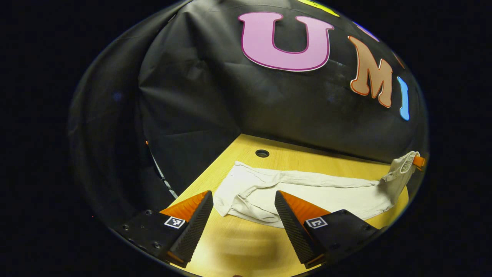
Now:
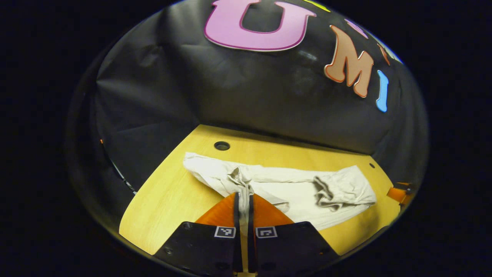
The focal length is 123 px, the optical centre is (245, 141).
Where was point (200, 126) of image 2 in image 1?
[242, 135]
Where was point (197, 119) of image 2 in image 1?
[239, 129]
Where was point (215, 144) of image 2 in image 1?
[256, 152]
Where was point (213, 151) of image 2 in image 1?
[255, 158]
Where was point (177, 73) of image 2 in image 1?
[222, 88]
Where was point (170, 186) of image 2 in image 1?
[214, 185]
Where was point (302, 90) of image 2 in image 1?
[332, 104]
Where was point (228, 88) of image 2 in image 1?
[269, 103]
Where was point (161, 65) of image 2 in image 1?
[206, 78]
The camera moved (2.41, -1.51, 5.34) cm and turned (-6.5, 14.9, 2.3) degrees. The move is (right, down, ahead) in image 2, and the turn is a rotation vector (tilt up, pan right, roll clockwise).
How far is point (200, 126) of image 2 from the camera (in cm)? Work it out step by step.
In image 1: (242, 135)
Lens distortion: small
Corrected for the turn = (242, 135) rotated by (6.5, -14.9, -2.3) degrees = (208, 121)
Parallax in x = 208 - 200 = 8 px, too small to triangulate
Depth by eye ~ 52.8 cm
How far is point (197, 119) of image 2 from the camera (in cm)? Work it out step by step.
In image 1: (239, 129)
Lens distortion: small
Corrected for the turn = (239, 129) rotated by (6.5, -14.9, -2.3) degrees = (204, 115)
Parallax in x = 204 - 197 = 7 px, too small to triangulate
Depth by eye ~ 44.8 cm
